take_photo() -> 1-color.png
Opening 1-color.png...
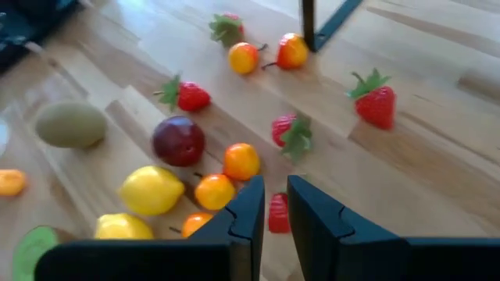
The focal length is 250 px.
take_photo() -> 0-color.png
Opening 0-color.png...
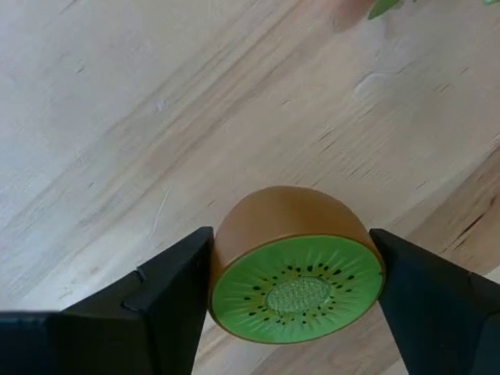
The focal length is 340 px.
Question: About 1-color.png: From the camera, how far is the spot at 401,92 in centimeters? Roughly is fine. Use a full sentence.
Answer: From the lens, the spot at 401,92 is about 22 centimetres away.

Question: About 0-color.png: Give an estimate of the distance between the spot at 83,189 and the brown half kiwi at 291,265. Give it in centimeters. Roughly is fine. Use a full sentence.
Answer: The actual distance between the spot at 83,189 and the brown half kiwi at 291,265 is close to 7 centimetres.

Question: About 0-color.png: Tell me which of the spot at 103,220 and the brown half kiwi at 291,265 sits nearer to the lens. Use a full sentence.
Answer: Of the spot at 103,220 and the brown half kiwi at 291,265, nearest the camera position is the brown half kiwi at 291,265.

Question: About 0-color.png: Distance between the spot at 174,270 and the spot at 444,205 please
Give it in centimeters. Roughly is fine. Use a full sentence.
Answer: Measured point to point, the spot at 174,270 and the spot at 444,205 are 10 centimetres apart.

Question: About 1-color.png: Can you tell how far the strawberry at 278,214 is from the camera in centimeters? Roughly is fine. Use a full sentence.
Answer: Measured from the camera, the strawberry at 278,214 is 19 centimetres away.

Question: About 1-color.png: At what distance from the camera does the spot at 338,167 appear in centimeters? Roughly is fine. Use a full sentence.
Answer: From the lens, the spot at 338,167 is about 21 centimetres away.

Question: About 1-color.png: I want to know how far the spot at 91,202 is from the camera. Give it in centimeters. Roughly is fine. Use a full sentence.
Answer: Judging by eye, the spot at 91,202 is 26 centimetres from the camera.

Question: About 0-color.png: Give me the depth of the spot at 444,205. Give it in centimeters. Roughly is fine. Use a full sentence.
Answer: Along the camera's viewing axis, the spot at 444,205 is 13 centimetres out.

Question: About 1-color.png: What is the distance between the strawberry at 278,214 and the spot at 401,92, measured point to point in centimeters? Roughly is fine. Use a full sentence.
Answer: The Euclidean distance from the strawberry at 278,214 to the spot at 401,92 measures 15 centimetres.

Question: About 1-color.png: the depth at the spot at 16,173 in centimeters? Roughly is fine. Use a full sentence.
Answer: The estimated depth of the spot at 16,173 from the camera is 28 centimetres.

